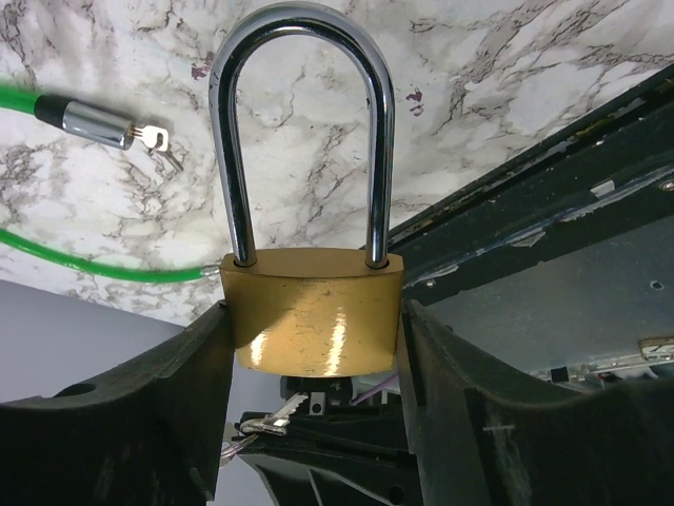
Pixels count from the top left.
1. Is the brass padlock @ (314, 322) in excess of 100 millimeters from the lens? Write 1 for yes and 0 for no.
1
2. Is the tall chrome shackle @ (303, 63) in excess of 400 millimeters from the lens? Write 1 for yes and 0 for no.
0
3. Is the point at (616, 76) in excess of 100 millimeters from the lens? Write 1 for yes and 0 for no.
1
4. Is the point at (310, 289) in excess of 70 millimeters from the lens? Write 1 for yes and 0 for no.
1
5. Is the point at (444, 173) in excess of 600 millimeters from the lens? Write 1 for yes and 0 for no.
0
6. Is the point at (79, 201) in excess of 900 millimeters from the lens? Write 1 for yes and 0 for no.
0
